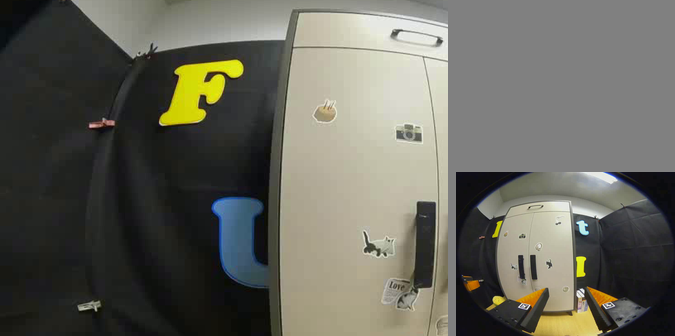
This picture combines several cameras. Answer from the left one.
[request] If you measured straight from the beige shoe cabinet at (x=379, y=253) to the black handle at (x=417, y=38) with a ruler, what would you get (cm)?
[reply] Around 51.3 centimeters, point to point.
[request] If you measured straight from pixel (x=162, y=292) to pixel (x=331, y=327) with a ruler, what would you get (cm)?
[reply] Around 66.4 centimeters, point to point.
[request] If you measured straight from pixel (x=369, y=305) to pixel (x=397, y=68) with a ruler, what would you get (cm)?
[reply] Around 48.6 centimeters, point to point.
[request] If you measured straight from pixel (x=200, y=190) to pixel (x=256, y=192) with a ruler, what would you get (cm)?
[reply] Around 18.9 centimeters, point to point.
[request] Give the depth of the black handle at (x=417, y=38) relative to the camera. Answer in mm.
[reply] 398 millimeters.
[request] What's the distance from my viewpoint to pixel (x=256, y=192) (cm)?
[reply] Estimated at 79.8 centimeters.
